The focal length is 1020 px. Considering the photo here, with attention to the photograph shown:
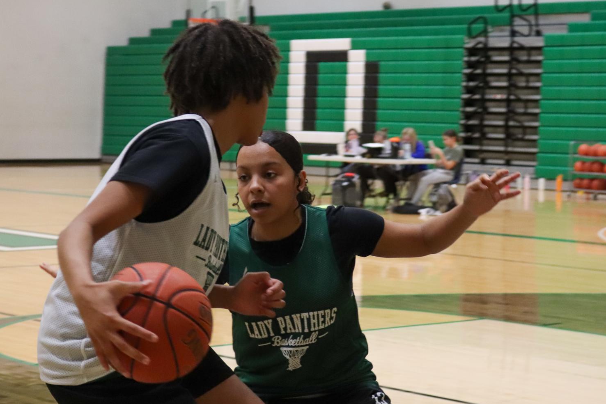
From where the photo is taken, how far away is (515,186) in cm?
1849

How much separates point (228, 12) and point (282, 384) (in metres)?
18.1

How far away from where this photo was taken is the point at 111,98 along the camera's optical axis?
83.0ft

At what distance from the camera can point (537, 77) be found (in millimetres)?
19314

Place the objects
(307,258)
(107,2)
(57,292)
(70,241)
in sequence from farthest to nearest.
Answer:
(107,2), (307,258), (57,292), (70,241)

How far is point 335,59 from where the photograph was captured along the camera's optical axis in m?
21.1

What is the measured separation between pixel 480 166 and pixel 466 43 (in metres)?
2.44

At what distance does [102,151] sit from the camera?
2574 cm

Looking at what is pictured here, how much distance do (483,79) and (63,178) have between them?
837 cm

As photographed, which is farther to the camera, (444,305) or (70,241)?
(444,305)

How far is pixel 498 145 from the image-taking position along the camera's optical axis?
19.9m

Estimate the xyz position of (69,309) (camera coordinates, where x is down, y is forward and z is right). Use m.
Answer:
(0.24, 2.27, -0.52)

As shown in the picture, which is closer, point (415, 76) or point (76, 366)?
point (76, 366)

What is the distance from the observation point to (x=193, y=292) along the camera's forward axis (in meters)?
2.20

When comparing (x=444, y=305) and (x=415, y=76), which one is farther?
(x=415, y=76)

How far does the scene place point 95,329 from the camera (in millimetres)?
1927

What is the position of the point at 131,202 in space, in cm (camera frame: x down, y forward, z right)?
(0, 204, -34)

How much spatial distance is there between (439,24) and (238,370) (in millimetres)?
18176

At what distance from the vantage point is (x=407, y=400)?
471cm

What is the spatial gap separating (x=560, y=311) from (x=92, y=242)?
5.72m

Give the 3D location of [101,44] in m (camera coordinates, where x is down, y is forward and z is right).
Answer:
(-3.90, 25.21, -5.01)

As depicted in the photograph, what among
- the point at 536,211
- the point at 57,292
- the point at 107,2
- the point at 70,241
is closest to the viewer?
the point at 70,241

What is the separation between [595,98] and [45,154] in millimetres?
13188
